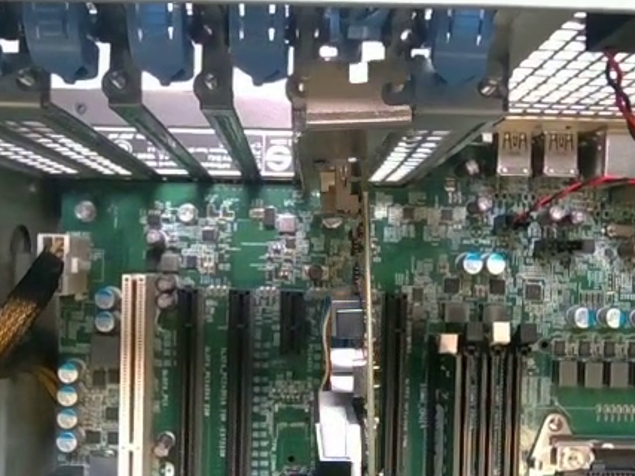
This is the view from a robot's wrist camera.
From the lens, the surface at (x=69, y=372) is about 8.8 inches away.
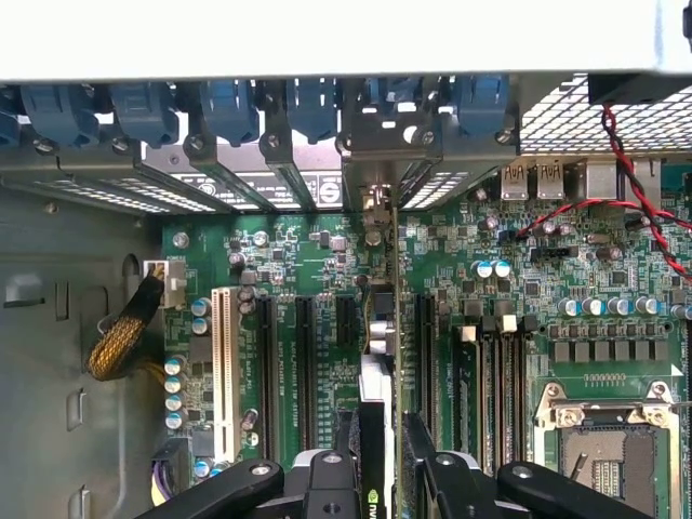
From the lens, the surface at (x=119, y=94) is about 3.8 inches away.
